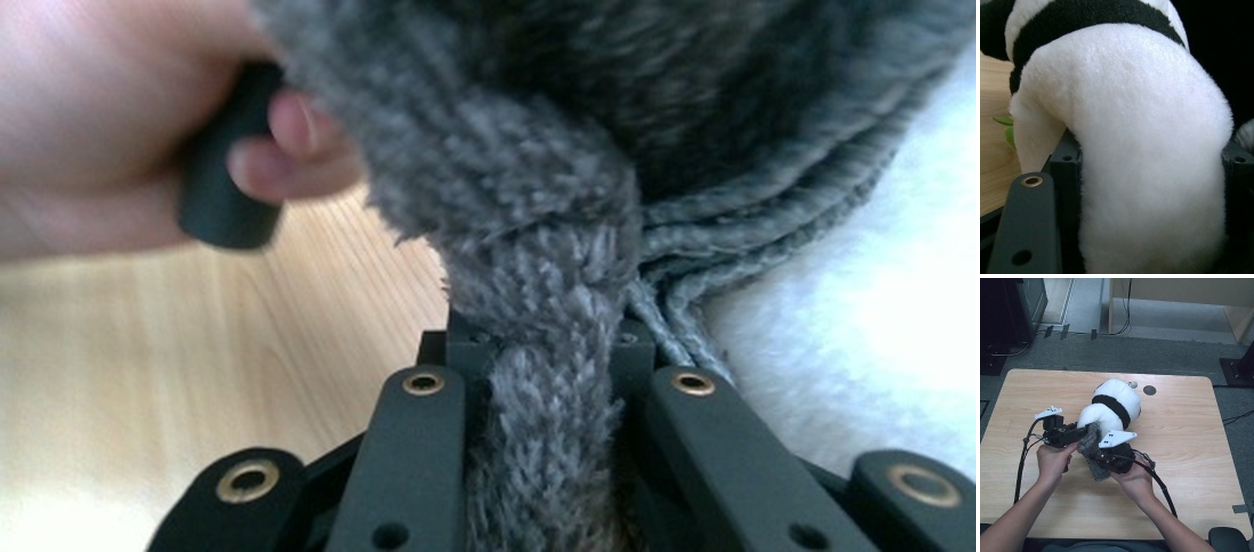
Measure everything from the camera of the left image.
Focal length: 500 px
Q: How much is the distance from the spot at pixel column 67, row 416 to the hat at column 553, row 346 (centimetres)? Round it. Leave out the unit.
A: 22
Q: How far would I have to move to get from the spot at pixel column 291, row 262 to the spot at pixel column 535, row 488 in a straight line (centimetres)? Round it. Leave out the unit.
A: 20
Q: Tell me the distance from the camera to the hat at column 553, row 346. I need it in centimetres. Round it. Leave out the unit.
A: 8
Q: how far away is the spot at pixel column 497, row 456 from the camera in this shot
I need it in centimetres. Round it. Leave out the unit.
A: 8
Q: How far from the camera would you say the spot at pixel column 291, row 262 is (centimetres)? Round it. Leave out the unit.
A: 24
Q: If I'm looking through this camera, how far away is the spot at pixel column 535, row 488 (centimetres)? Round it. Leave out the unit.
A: 7
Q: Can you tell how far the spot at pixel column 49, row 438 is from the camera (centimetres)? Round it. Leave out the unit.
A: 19
